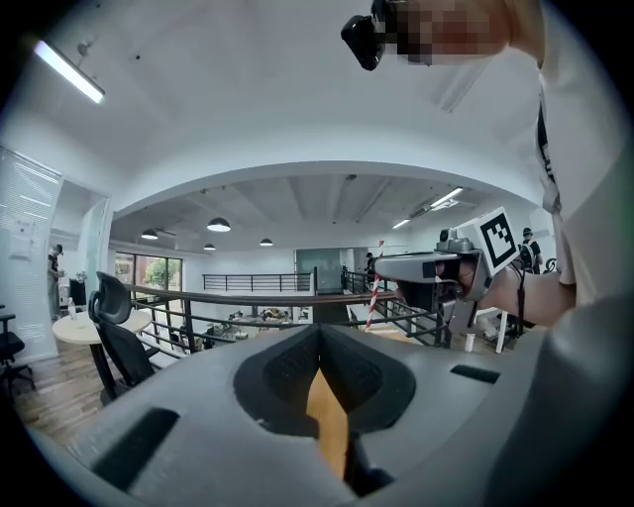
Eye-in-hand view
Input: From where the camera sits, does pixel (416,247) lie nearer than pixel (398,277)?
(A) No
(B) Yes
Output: (A)
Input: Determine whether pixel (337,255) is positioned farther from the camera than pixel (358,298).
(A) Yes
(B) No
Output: (A)
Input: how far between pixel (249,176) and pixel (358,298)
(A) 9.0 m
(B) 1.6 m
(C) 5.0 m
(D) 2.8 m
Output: (B)
